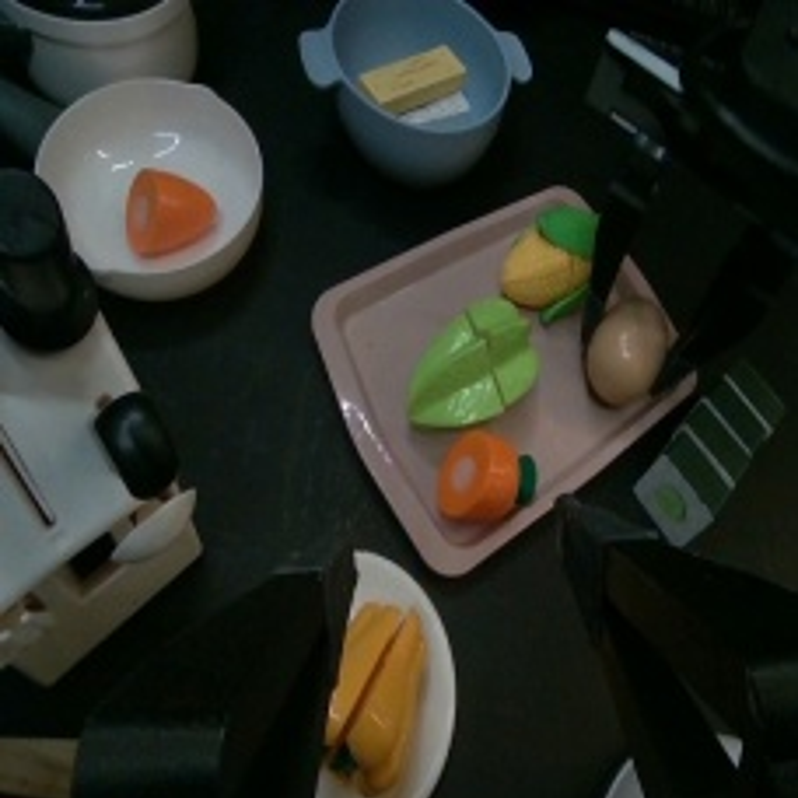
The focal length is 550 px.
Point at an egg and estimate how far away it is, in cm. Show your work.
Position in the image: (631, 355)
Edge pixels: (591, 334), (660, 368)
Apparent span = √((660 − 591)² + (368 − 334)²) = 77 px
Physical span ≈ 4.2 cm
Depth = focal length × physical span / apparent span = 550 × 4.2 / 77 = 30.0 cm
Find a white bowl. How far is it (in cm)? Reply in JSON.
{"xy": [103, 166], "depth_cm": 32.4}
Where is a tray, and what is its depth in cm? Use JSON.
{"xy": [379, 334], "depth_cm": 33.5}
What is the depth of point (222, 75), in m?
0.392
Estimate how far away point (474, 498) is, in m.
0.272
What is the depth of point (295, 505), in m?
0.287
